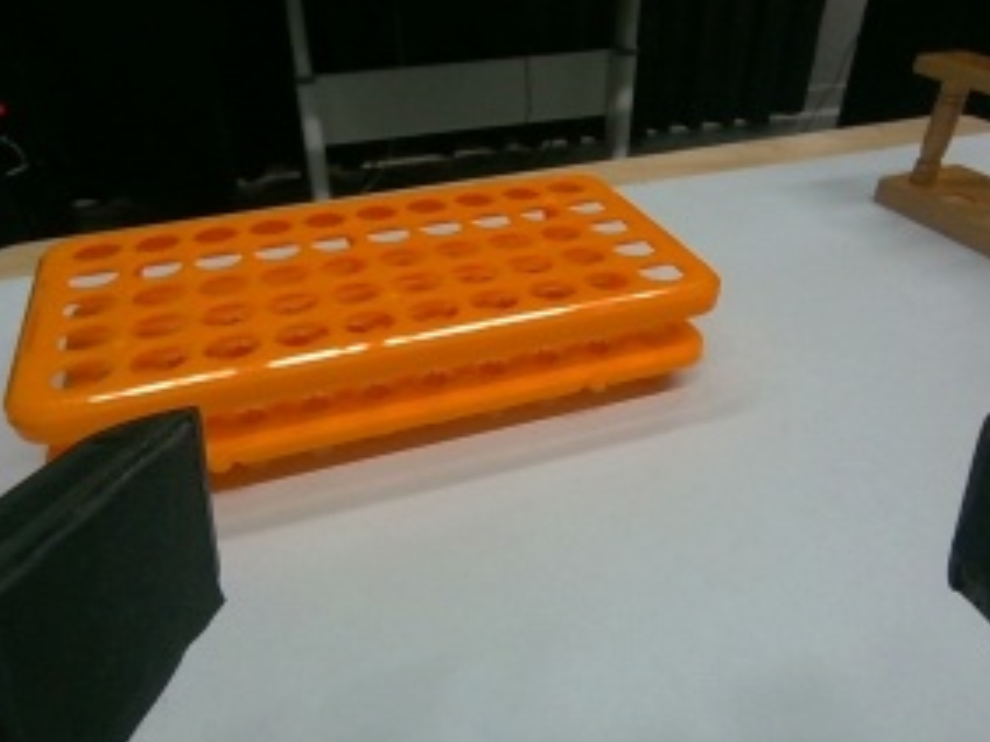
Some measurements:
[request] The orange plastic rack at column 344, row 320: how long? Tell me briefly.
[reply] I'd guess 0.241 m.
